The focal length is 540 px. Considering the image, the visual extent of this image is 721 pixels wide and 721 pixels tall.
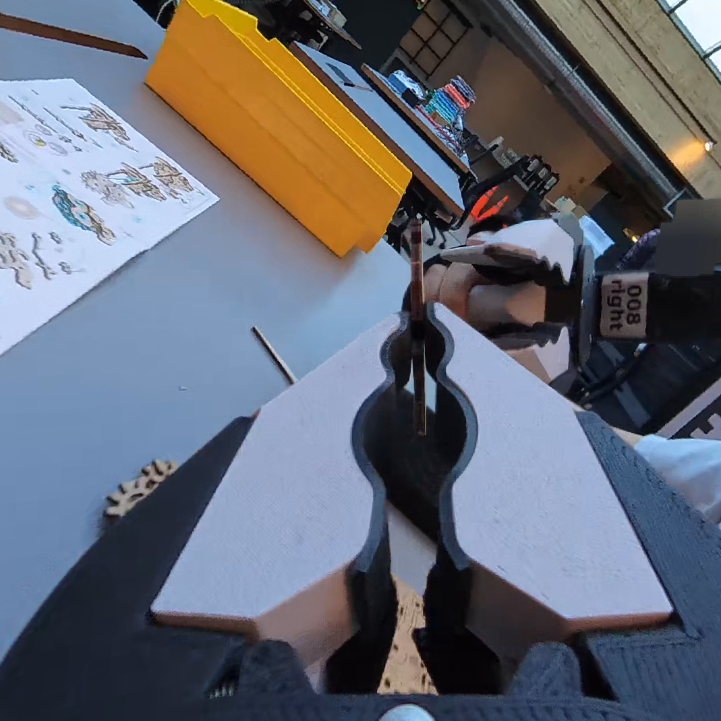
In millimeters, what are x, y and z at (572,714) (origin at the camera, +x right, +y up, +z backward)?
(21, -34, -49)

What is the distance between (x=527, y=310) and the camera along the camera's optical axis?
30.2 cm

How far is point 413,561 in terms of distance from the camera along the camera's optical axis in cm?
33.6

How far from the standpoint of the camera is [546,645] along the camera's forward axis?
58 mm

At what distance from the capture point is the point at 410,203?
212.4 cm

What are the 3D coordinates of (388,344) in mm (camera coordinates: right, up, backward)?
(7, 3, -116)

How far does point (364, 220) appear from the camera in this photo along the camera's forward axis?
601 mm

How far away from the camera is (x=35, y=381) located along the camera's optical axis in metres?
0.251

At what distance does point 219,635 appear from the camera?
66mm

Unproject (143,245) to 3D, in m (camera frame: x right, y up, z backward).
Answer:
(-0.135, 0.075, -0.372)

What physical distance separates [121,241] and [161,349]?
84 mm

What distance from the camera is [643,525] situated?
2.79 inches

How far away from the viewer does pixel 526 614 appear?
6.4cm
